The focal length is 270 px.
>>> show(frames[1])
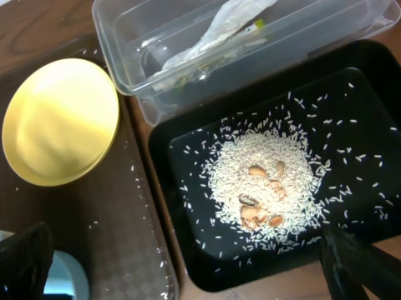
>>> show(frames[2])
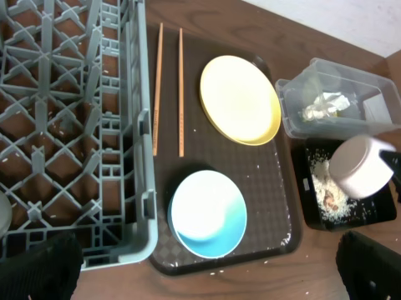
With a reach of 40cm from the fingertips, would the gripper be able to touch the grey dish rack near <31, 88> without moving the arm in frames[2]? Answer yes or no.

Yes

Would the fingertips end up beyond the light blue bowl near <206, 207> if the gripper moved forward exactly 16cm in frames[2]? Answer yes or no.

No

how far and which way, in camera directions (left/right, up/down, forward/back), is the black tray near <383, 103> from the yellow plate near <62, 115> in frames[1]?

Right: 39.2cm / up: 0.2cm / back: 9.8cm

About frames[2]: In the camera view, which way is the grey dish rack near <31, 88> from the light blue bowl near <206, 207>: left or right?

Left

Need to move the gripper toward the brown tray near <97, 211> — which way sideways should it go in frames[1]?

Left

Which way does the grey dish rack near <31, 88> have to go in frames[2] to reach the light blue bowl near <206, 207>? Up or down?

Down

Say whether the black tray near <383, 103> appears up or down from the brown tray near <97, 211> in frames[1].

Up

